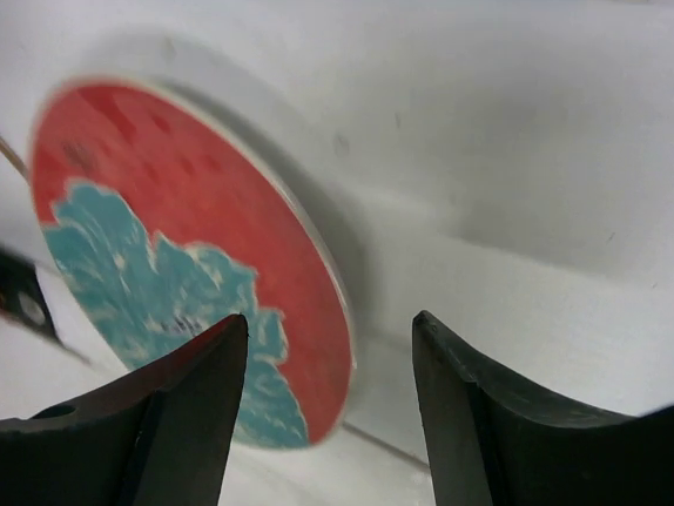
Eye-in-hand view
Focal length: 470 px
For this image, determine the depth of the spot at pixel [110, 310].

About 29.4 cm.

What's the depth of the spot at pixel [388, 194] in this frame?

About 17.7 cm.

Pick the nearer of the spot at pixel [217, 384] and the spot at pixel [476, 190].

The spot at pixel [217, 384].

